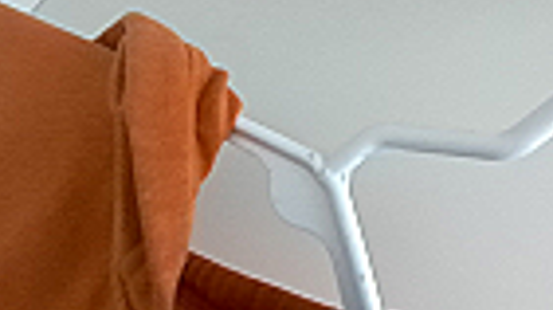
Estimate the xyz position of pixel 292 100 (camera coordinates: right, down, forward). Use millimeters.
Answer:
(14, -47, 305)

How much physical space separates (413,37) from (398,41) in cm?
1.3

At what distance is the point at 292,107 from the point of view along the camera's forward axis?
11.98 inches

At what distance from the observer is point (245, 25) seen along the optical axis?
0.320m

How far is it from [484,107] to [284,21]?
180 millimetres

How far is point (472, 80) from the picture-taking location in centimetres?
27.6

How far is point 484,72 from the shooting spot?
275mm

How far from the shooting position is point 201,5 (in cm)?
33.2

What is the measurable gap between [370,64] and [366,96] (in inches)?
1.04

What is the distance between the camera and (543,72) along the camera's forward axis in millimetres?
267

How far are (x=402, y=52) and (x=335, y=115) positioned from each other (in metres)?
0.074

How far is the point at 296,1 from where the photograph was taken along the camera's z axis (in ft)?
1.026

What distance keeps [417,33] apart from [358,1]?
56 millimetres

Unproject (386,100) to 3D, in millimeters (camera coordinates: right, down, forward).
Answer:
(90, -45, 288)

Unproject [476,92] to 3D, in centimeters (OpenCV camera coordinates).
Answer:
(15.9, -5.0, 27.5)

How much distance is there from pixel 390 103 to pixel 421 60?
43 millimetres

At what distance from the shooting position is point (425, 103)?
28.2cm

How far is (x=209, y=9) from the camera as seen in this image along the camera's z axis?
328mm
